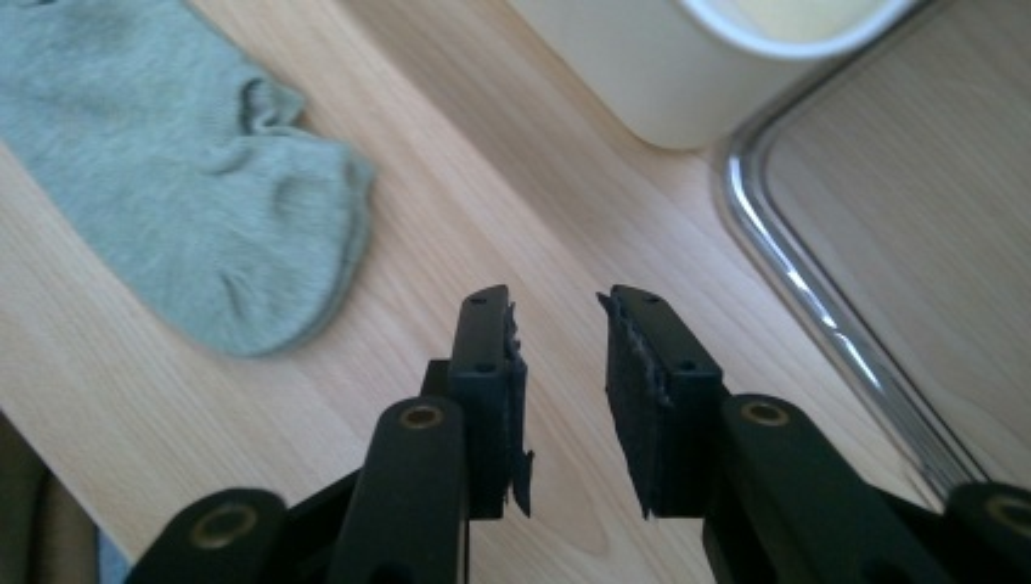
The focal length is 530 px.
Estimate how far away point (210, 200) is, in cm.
18.1
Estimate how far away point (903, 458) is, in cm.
17.5
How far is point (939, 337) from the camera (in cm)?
17.8
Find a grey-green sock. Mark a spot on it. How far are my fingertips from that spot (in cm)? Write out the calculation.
Where the fingertips would meet: at (556, 322), depth ≈ 11.2 cm
Grey-green sock: at (205, 195), depth ≈ 18.1 cm
Forward = object depth - fingertip depth = 18.1 - 11.2 = 6.9 cm
Right of the fingertips ≈ -11.5 cm
Down from the fingertips ≈ -4.0 cm
Distance = √(forward² + right² + down²) = √(6.9² + (-11.5)² + (-4.0)²) = 14.0 cm
